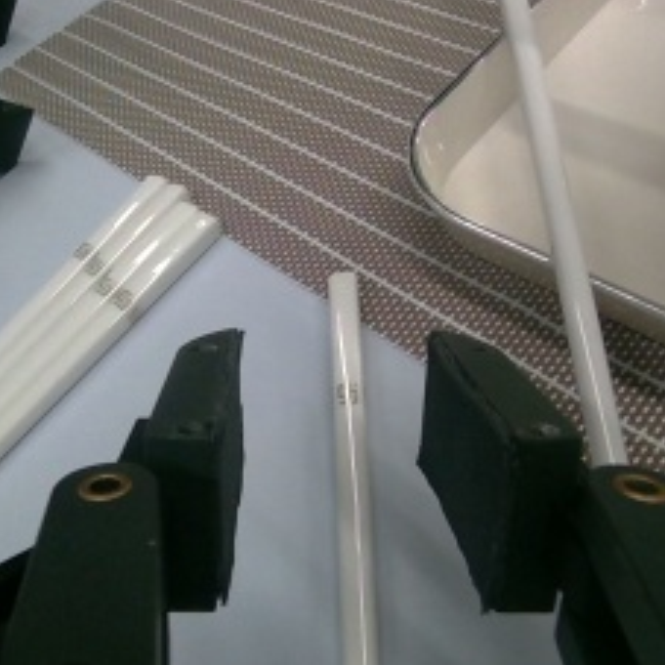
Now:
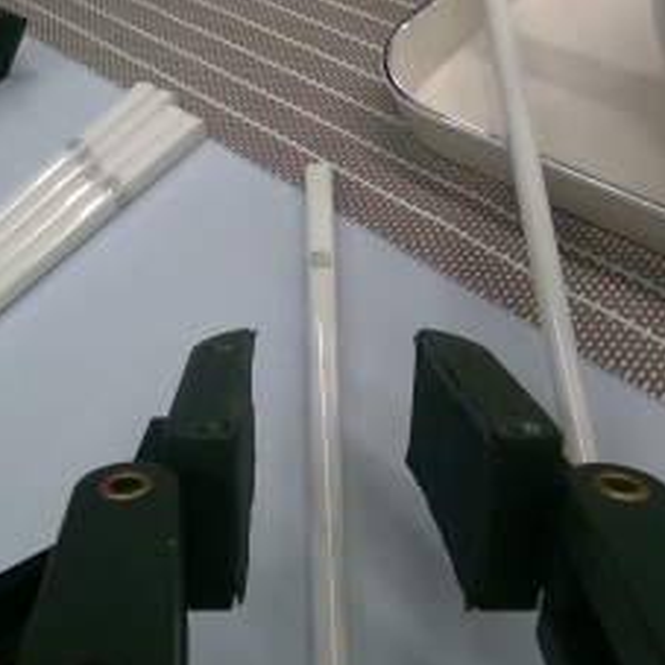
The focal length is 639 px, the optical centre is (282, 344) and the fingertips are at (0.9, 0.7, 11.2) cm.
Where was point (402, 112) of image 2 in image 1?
[432, 202]
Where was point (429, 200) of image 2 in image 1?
[465, 311]
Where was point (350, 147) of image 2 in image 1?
[376, 246]
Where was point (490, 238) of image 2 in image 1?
[536, 358]
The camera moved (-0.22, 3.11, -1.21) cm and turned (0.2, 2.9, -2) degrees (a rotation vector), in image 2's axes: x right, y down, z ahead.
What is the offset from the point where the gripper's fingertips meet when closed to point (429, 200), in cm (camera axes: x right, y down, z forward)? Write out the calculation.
Match in image 1: (465, 311)
Lens distortion: small
Without the rotation = (465, 311) rotated by (-0.2, -2.9, 2) degrees = (431, 319)
Parallax in y = 319 - 200 = 119 px
Pixels from centre = 319 - 344 = -25 px
Depth = (focal length * move down - pixels from centre * move ahead) / parallax = (639 * 3.11 - (-25) * (-1.21)) / 119 = (1987.29 - 30.25) / 119 = 1957.04 / 119 = 16.4 cm
Right of the camera = (x - centre x) * depth / focal length = (429 - 282) * 16.4 / 639 = 3.8 cm
Down from the camera = (y - centre y) * depth / focal length = (200 - 344) * 16.4 / 639 = -3.7 cm
From the fingertips = (right, down, depth) - fingertips = (3.8, -3.7, 16.4) - (0.9, 0.7, 11.2) = (2.9, -4.4, 5.2) cm
Between the fingers? no
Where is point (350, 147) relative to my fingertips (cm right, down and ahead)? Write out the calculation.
Match in image 1: (376, 246)
Lens distortion: small
Without the rotation = (376, 246) rotated by (-0.2, -2.9, 2) degrees = (346, 252)
Parallax in y = 252 - 147 = 105 px
Pixels from centre = 252 - 344 = -92 px
Depth = (focal length * move down - pixels from centre * move ahead) / parallax = (639 * 3.11 - (-92) * (-1.21)) / 105 = (1987.29 - 111.32) / 105 = 1875.97 / 105 = 17.9 cm
Right of the camera = (x - centre x) * depth / focal length = (350 - 282) * 17.9 / 639 = 1.9 cm
Down from the camera = (y - centre y) * depth / focal length = (147 - 344) * 17.9 / 639 = -5.5 cm
From the fingertips = (right, down, depth) - fingertips = (1.9, -5.5, 17.9) - (0.9, 0.7, 11.2) = (1.0, -6.2, 6.7) cm
Between the fingers? no
